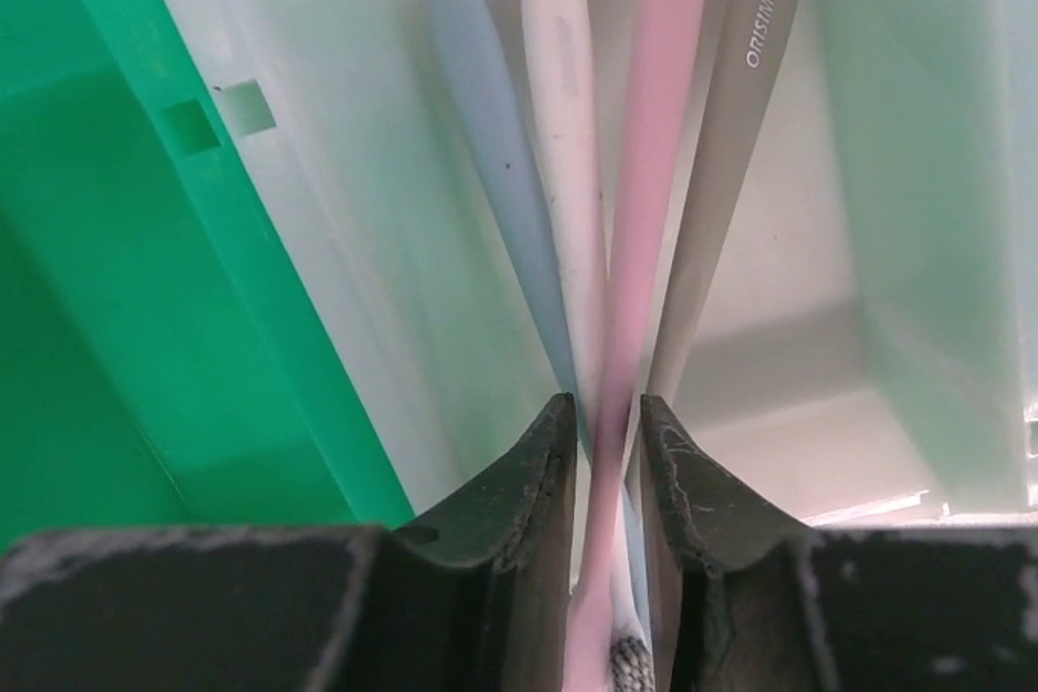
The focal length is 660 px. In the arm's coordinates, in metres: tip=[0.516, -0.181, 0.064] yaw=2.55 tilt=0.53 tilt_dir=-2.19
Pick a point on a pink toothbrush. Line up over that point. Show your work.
Pink toothbrush: at (662, 86)
Spot straight below the gripper: (607, 405)
Offset right in the image ≈ 0.012 m
Offset up in the image ≈ 0.068 m
Image right, in the arm's axes = (cos(yaw), sin(yaw)) = (cos(2.55), sin(2.55)) = (-0.830, 0.558)
Image up, in the arm's axes = (-sin(yaw), cos(yaw)) = (-0.558, -0.830)
Move = offset right · image right + offset up · image up = 0.012 · (-0.830, 0.558) + 0.068 · (-0.558, -0.830) = (-0.048, -0.050) m
Target = tip + move = (0.516, -0.181) + (-0.048, -0.050) = (0.468, -0.231) m
Length of the move = √((-0.048)² + (-0.050)²) = 0.069 m
Already lined up (within 0.02 m)? 0.069 ≥ 0.02, so no
